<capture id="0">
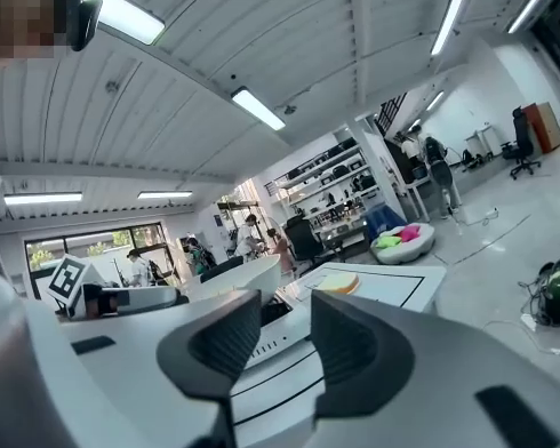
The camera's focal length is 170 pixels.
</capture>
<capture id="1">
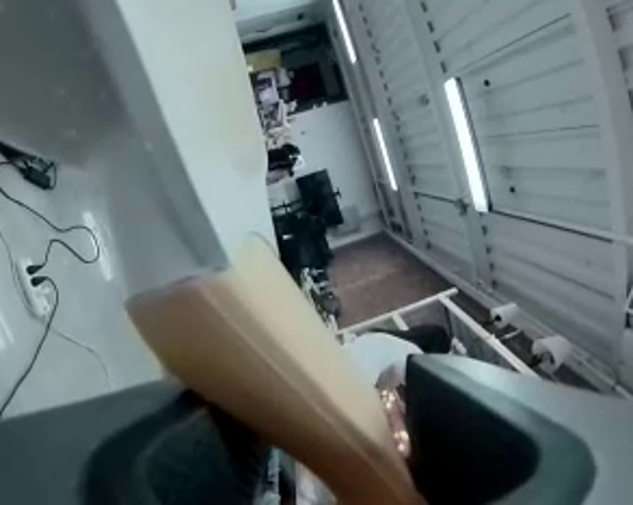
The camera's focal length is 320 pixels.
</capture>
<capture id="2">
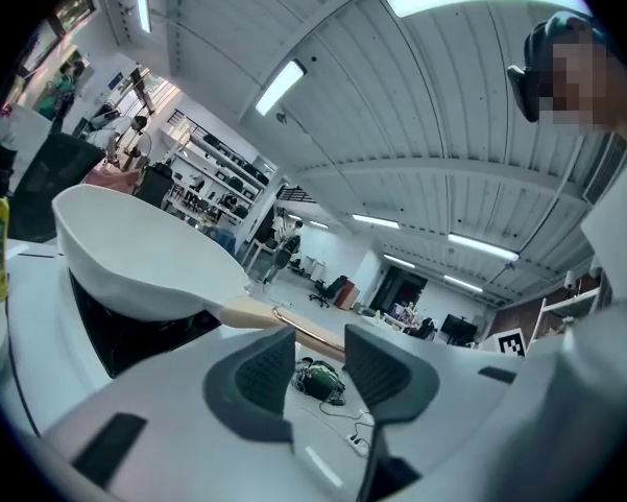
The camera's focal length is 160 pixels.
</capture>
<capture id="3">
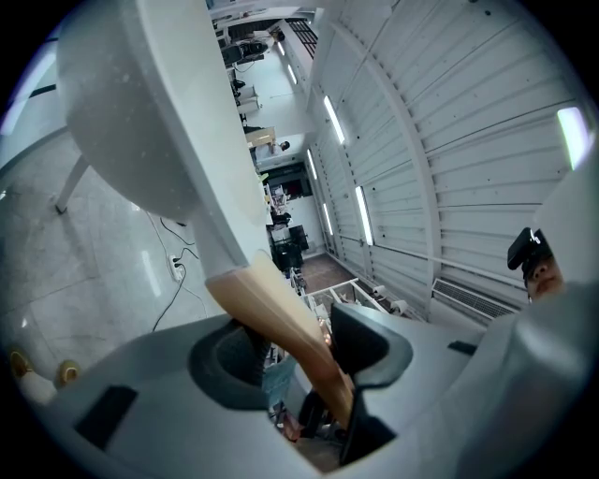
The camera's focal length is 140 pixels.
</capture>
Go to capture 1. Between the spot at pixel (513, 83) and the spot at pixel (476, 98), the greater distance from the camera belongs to the spot at pixel (476, 98).
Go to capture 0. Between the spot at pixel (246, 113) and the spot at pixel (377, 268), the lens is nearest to the spot at pixel (377, 268).
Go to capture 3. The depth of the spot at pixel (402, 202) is 2.00 m.
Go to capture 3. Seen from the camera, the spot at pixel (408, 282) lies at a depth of 2.21 m.
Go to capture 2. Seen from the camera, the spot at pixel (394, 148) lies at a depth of 1.78 m.
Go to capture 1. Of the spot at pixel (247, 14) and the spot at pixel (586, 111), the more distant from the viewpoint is the spot at pixel (247, 14).
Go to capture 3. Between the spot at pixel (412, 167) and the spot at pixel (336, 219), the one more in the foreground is the spot at pixel (412, 167).
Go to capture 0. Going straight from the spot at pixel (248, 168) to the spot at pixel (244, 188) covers 0.53 m.
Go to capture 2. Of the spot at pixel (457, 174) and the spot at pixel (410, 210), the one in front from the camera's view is the spot at pixel (457, 174).
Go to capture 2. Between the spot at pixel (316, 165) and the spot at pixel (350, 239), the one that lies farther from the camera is the spot at pixel (350, 239).
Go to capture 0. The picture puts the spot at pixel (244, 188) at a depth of 4.43 m.
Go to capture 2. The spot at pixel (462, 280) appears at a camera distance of 3.34 m.
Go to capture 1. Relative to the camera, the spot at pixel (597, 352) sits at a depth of 2.10 m.
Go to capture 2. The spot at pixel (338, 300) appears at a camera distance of 4.61 m.
